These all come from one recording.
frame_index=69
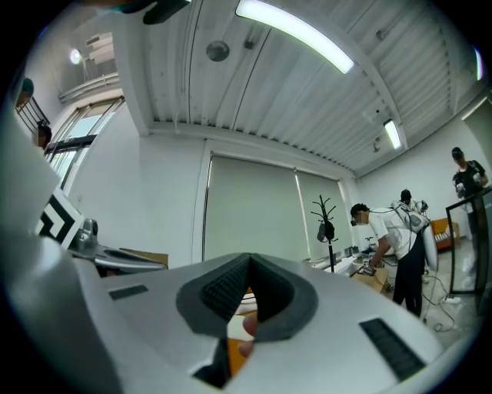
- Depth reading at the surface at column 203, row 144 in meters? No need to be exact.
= 1.7
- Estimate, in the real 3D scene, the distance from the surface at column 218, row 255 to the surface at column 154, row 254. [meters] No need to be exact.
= 0.8
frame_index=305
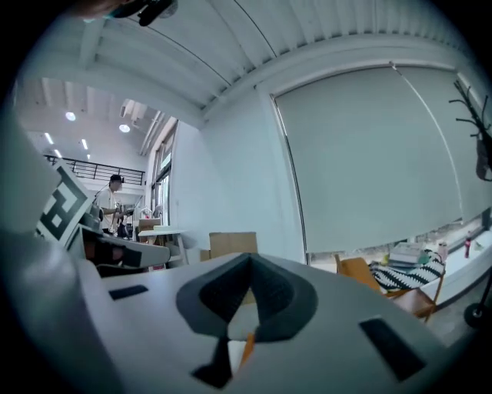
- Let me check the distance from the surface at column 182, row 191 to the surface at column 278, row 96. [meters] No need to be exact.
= 2.0
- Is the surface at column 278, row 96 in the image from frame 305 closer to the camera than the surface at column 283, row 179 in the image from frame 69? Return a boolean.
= true
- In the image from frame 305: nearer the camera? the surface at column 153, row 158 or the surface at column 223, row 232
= surface at column 223, row 232
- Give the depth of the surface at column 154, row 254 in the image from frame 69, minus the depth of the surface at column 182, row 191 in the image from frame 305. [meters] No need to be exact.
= -0.9
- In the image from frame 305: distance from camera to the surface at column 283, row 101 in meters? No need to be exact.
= 1.1
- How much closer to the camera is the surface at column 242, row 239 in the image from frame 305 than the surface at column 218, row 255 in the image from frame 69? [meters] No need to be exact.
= 0.3
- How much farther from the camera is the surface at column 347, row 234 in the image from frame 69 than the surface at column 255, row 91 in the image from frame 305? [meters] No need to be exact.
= 1.2
